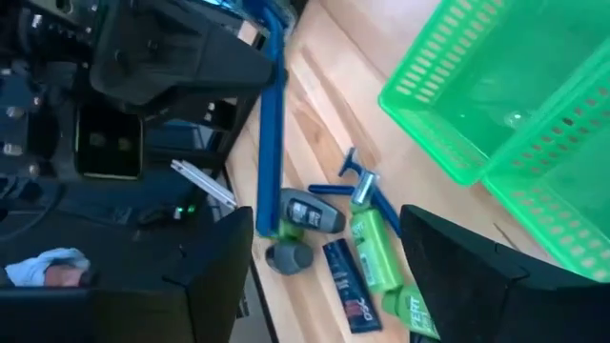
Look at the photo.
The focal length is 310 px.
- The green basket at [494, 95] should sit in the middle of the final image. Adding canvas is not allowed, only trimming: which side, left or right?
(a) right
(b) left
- b
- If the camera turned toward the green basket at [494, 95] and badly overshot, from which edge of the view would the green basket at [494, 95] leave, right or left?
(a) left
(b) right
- a
